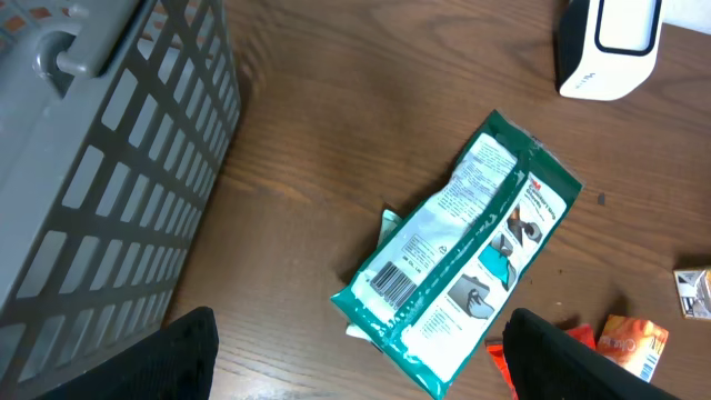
1. If the picture were mirrored vertically, on which side of the barcode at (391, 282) would the orange packet at (633, 339) show up, left or right?
right
2. To find the barcode in the image after spotting the orange packet at (633, 339), should I look right or left?
left
